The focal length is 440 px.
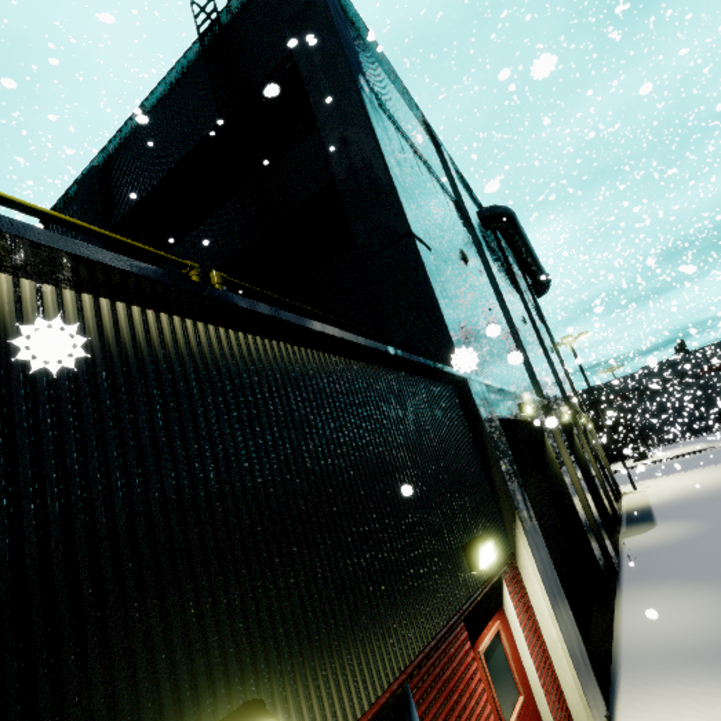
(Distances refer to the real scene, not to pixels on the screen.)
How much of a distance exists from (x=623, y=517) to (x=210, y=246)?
65.3ft

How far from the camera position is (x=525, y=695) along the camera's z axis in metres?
4.67

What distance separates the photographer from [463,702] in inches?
133

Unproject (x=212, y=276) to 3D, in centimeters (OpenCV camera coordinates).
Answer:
(-134, -75, 398)

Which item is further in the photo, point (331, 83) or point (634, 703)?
point (331, 83)

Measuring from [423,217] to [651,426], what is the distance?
71.4 m

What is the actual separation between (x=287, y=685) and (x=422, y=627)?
154cm

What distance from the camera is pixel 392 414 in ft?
14.4

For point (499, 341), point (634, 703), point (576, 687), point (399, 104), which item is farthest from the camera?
point (399, 104)

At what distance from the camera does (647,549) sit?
13559 mm

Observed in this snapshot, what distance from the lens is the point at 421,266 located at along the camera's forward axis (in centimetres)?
709

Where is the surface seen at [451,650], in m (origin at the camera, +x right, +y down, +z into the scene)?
(0.74, 2.38, 3.53)

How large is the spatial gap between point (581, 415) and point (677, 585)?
1588 centimetres

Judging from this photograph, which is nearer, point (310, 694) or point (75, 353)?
point (75, 353)

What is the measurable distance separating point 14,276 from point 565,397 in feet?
70.9

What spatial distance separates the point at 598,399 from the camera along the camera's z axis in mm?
70438

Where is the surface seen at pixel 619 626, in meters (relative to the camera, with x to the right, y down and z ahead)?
(5.08, 5.25, 8.68)

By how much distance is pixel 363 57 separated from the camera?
1119cm

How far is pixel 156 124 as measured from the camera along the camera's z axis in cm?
1174

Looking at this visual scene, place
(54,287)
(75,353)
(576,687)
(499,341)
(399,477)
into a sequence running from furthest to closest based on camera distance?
(499,341)
(576,687)
(399,477)
(54,287)
(75,353)

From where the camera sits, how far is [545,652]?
5.36 metres

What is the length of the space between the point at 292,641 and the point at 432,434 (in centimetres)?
315

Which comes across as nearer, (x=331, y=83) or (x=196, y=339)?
(x=196, y=339)
